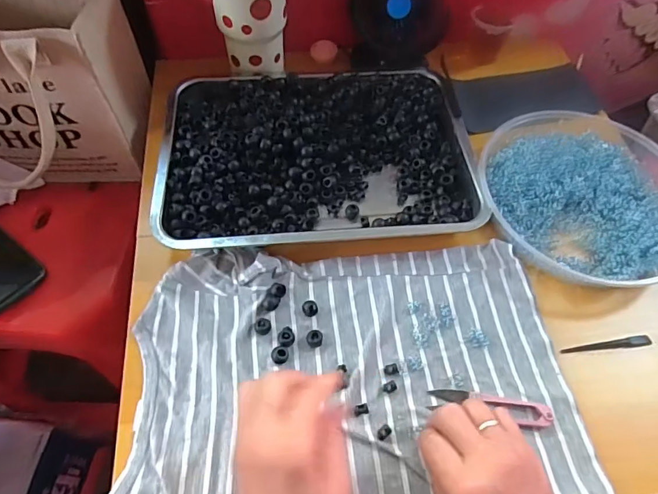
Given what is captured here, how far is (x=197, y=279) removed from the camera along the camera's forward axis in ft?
1.480

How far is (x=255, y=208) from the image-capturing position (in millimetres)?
480

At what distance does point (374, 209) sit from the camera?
0.499m

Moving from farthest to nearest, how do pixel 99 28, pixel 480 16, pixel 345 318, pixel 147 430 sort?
pixel 480 16 → pixel 99 28 → pixel 345 318 → pixel 147 430

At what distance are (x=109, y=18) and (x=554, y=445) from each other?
2.034 feet

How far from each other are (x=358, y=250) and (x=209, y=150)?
0.194m

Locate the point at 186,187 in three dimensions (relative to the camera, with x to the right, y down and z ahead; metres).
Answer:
(-0.150, -0.063, 0.476)

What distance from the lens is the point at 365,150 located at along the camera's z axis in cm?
53.1

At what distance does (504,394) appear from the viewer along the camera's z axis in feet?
1.332

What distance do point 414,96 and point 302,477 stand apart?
44.6cm

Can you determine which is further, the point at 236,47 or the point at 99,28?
the point at 236,47

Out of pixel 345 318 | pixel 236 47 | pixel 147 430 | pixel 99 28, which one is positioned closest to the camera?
pixel 147 430

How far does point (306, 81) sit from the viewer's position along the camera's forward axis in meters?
0.569

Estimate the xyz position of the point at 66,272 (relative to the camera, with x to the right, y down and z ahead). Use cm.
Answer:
(-31.8, 3.1, 54.9)

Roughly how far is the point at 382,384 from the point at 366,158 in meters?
0.258

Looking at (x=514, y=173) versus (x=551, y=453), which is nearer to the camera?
(x=551, y=453)

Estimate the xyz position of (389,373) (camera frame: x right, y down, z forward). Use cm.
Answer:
(5.4, 11.3, 41.3)

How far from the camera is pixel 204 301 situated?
1.462ft

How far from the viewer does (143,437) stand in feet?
1.251

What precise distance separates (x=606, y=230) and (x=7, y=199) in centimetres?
71.6

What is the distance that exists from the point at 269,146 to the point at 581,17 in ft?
1.714

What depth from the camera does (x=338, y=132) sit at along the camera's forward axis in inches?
20.94

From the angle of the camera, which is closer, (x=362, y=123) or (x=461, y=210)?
(x=461, y=210)
